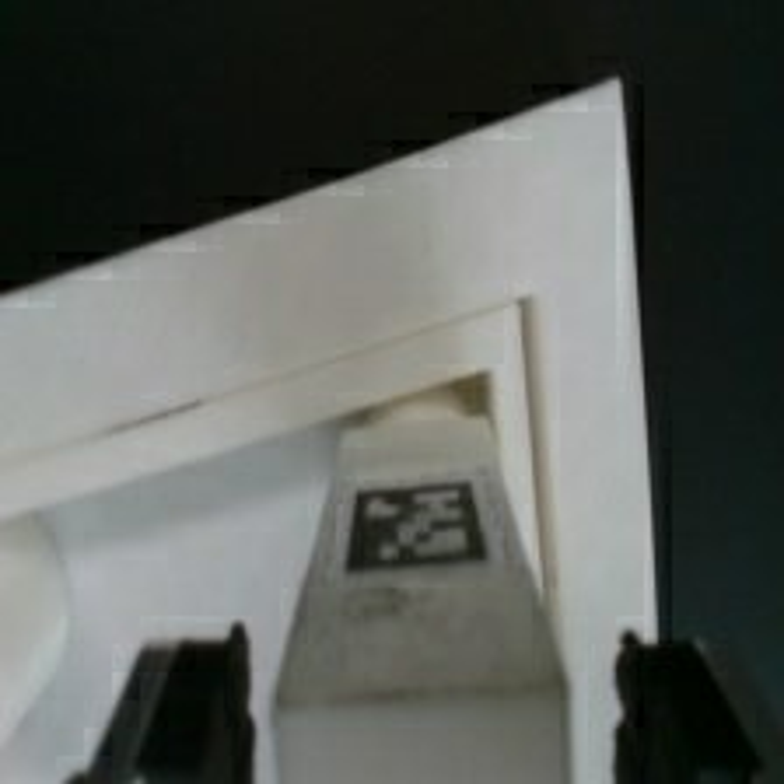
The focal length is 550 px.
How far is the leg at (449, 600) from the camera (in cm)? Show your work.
Real size ≈ 3.0 cm
Edge pixels: (299, 600), (540, 600)
Size in pixels = 540 - 299 = 241 px
Depth = focal length * real size / size in pixels = 550 * 3.0 / 241 = 6.8 cm
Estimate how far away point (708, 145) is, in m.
0.135
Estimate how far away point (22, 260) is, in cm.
14.3
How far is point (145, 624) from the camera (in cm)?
15.3
